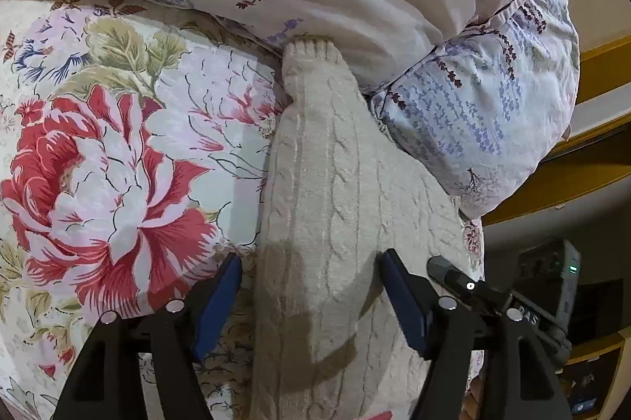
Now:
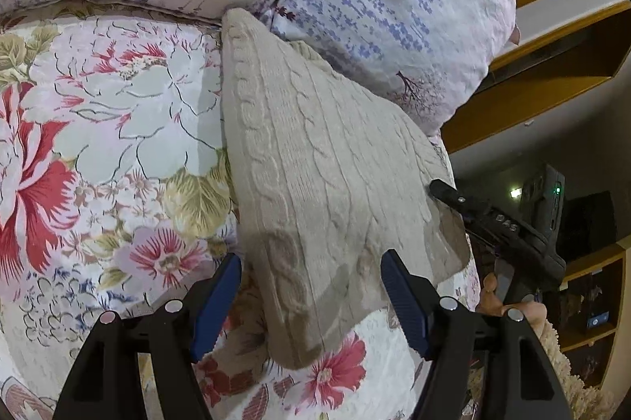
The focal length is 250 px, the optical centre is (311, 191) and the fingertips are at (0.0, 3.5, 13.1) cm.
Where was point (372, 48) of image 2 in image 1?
[457, 147]
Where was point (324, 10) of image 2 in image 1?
[431, 108]
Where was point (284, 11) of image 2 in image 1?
[397, 99]
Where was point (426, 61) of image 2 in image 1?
[493, 161]
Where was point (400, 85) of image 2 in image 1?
[467, 179]
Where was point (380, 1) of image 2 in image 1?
[475, 107]
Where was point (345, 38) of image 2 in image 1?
[440, 135]
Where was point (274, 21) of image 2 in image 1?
[386, 105]
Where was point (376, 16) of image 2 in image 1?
[468, 120]
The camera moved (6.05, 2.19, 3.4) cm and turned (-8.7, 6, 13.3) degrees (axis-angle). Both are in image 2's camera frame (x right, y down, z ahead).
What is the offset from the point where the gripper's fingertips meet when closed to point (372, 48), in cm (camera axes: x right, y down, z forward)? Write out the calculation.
Match in image 1: (457, 147)
Lens distortion: too large to triangulate
Estimated depth ≈ 21.9 cm
Right of the camera ≈ 6.3 cm
Down from the camera ≈ -14.6 cm
From the fingertips = (right, down, depth) - fingertips = (6.3, -14.6, 21.9) - (0.0, 3.5, 13.1) = (6.3, -18.1, 8.8) cm
If I closed now, would that point be between the fingertips? no
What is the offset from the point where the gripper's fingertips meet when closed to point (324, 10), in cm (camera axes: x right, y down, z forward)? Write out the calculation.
Match in image 1: (431, 108)
Lens distortion: too large to triangulate
Estimated depth ≈ 18.0 cm
Right of the camera ≈ 1.2 cm
Down from the camera ≈ -16.2 cm
From the fingertips = (right, down, depth) - fingertips = (1.2, -16.2, 18.0) - (0.0, 3.5, 13.1) = (1.2, -19.7, 4.9) cm
If I closed now, would that point be between the fingertips? no
